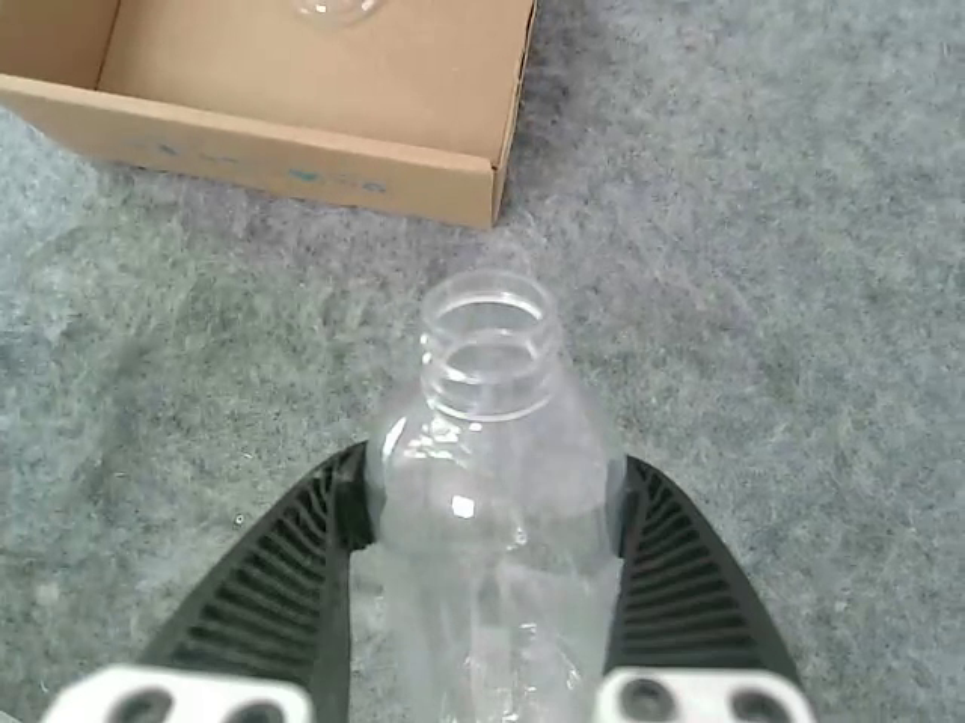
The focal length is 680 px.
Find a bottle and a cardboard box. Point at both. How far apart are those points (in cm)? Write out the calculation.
Bottle: at (523, 503), depth ≈ 12.8 cm
Cardboard box: at (386, 113), depth ≈ 26.1 cm
Gap across the image ≈ 13.1 cm
Depth gap = 26.1 - 12.8 = 13.3 cm
Distance = √(gap across the image² + depth gap²) = √(13.1² + 13.3²) = 18.7 cm
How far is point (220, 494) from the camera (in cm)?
23.8
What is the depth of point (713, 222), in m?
0.257
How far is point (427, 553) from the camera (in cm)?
13.1
